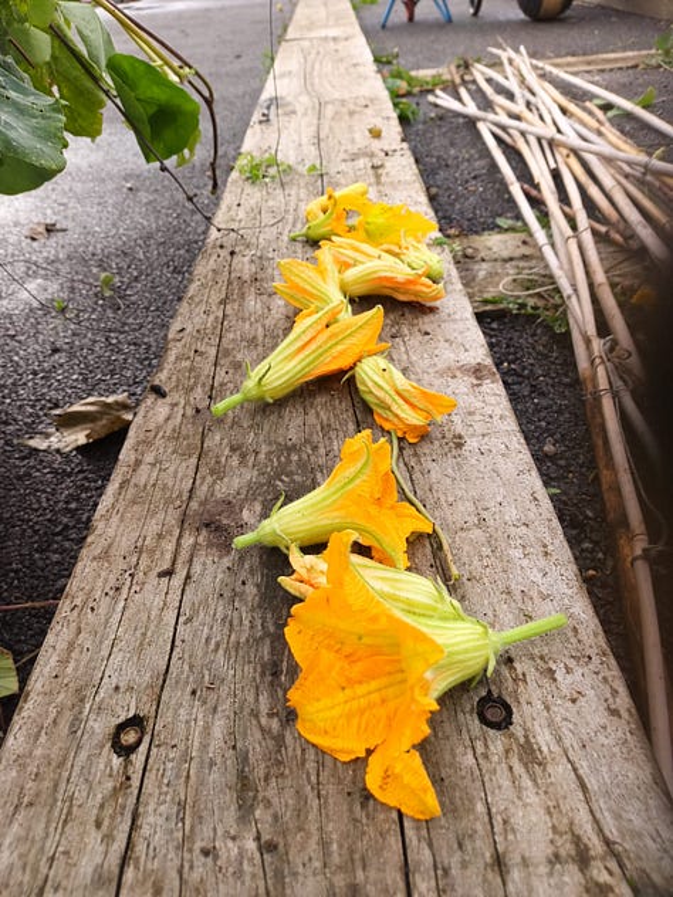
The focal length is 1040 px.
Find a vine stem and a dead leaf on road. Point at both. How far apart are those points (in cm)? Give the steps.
Vine stem: at (422, 510), depth ~ 47.0 cm
Dead leaf on road: at (84, 423), depth ~ 71.3 cm
Gap in the image plane ~ 21.6 cm
Depth gap = 71.3 - 47.0 = 24.3 cm
Distance = sqrt(gap in the image plane**2 + depth gap**2) = sqrt(21.6**2 + 24.3**2) = 32.5 cm
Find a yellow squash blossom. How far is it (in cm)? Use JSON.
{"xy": [382, 663], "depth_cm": 39.1}
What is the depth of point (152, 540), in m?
0.470
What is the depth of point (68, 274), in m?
0.950
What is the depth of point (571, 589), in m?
0.438
